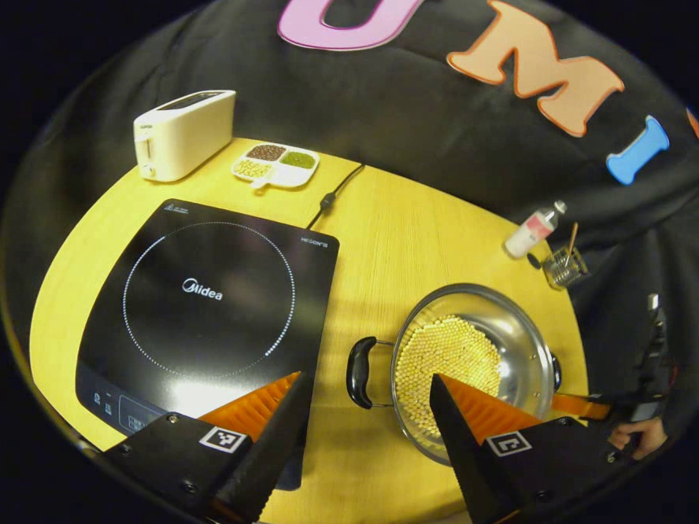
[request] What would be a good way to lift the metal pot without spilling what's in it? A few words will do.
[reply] Hold both handles, keep it level
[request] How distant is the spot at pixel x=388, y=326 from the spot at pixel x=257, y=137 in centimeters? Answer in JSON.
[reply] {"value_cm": 55.6}
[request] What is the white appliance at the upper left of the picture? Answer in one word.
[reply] Toaster
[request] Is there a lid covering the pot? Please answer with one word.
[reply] No
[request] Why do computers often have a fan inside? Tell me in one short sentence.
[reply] A fan moves heat away from the parts so they don't overheat.
